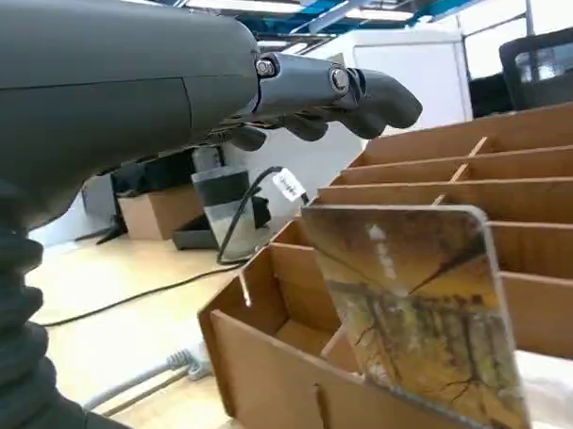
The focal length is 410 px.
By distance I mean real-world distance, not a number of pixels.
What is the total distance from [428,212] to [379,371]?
0.058 m

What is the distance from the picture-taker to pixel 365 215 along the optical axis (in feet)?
0.297

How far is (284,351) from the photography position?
16.1cm

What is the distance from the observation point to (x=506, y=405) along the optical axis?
8.3 cm

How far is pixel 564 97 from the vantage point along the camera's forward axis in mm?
776

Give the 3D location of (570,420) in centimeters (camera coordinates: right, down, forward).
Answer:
(7.3, 5.3, 10.0)

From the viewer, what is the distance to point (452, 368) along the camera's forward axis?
0.297ft

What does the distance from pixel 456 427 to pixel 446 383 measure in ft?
0.042

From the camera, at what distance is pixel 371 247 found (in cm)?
9.3

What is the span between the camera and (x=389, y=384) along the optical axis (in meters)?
0.113

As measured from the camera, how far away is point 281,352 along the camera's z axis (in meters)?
0.163

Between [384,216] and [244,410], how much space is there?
0.175m

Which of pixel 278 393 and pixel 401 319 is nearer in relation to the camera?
pixel 401 319

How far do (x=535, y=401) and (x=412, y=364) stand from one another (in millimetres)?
39

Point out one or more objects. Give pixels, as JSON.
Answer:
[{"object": "card", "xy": [424, 314]}]

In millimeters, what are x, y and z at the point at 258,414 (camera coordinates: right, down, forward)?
(-14, 101, 205)

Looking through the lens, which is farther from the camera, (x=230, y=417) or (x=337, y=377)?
(x=230, y=417)
